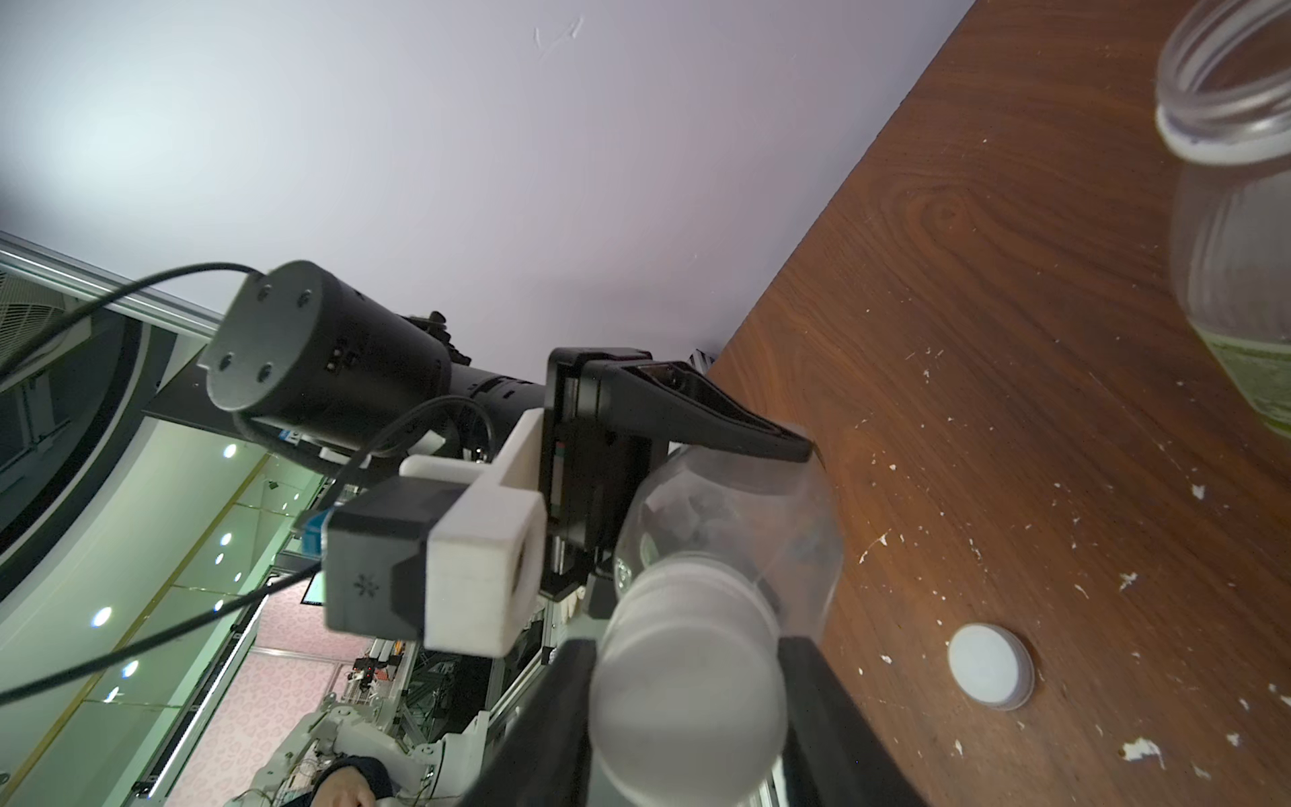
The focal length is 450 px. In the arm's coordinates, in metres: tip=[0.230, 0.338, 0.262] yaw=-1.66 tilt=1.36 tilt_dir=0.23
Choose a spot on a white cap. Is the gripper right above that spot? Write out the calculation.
White cap: at (688, 718)
Going straight down, the gripper lands at: (1133, 756)
Offset right in the picture ~ 0.015 m (as if seen from straight overhead; perspective puts the point's pixel left of the landing spot)
Offset up in the picture ~ -0.011 m (as if seen from straight overhead; perspective puts the point's pixel above the landing spot)
Picture right, in the arm's axes = (cos(yaw), sin(yaw)) = (cos(-1.66), sin(-1.66)) = (-0.089, -0.996)
Picture up, in the arm's axes = (-sin(yaw), cos(yaw)) = (0.996, -0.089)
Move = offset right * picture right + offset up * picture up = 0.015 * (-0.089, -0.996) + (-0.011) * (0.996, -0.089) = (-0.012, -0.014) m
Goal = tip + move = (0.230, 0.338) + (-0.012, -0.014) = (0.218, 0.324) m
Length of the move = sqrt((-0.012)**2 + (-0.014)**2) = 0.018 m
Lined up (within 0.02 m)? 0.018 < 0.02, so yes
